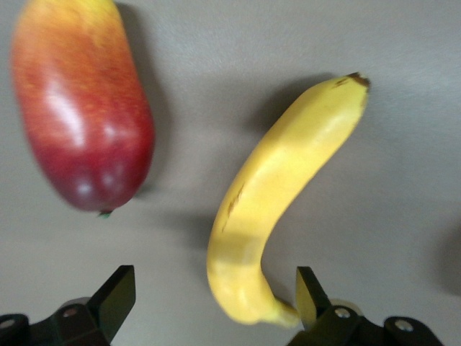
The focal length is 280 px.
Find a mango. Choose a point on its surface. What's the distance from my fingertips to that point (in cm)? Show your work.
Where the fingertips would meet: at (215, 281), depth ≈ 16.4 cm
Mango: at (80, 109), depth ≈ 13.2 cm
Forward = object depth - fingertip depth = 13.2 - 16.4 = -3.2 cm
Right of the fingertips ≈ -6.2 cm
Down from the fingertips ≈ -9.4 cm
Distance = sqrt(forward^2 + right^2 + down^2) = sqrt((-3.2)^2 + (-6.2)^2 + (-9.4)^2) = 11.7 cm
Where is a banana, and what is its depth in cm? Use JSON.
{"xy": [282, 202], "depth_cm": 16.5}
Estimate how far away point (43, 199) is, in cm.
20.6
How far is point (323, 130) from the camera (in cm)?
15.0
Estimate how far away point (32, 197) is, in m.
0.206
